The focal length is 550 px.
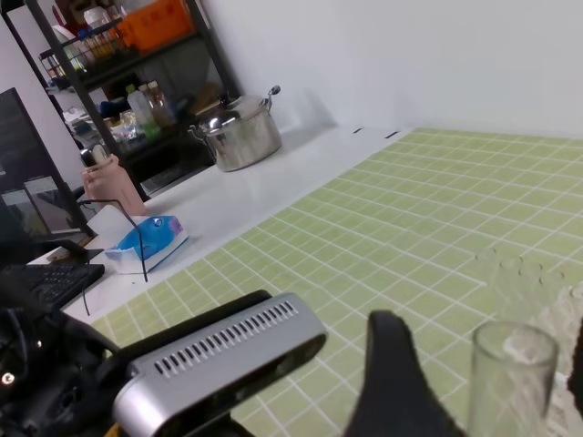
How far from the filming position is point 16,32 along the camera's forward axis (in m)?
2.29

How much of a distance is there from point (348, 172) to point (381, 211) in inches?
8.82

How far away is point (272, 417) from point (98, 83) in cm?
140.3

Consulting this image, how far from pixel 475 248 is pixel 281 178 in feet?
1.95

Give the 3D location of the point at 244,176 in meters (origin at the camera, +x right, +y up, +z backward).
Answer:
(-0.090, 0.141, -1.340)

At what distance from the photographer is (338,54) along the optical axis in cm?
126.4

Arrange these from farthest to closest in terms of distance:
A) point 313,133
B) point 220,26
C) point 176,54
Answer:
point 176,54, point 220,26, point 313,133

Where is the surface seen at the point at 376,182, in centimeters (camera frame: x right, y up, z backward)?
(17.0, 9.2, -99.2)

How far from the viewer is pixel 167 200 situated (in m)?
1.42

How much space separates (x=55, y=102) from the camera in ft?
7.89

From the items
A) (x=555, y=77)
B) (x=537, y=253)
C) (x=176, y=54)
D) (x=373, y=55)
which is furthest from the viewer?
(x=176, y=54)

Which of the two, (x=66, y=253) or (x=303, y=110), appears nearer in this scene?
(x=66, y=253)

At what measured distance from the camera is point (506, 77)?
0.91 meters

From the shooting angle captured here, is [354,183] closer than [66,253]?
Yes

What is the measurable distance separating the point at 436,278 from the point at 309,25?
2.780 feet

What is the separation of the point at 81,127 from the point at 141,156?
72.5 cm

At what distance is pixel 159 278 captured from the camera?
99.1 centimetres

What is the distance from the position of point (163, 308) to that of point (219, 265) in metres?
0.12

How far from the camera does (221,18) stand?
1.67 meters

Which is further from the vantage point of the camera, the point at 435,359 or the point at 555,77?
the point at 555,77

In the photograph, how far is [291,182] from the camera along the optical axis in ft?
3.84

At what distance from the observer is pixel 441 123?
43.01 inches

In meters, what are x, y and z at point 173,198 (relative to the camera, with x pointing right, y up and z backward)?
(-0.275, 0.092, -1.409)
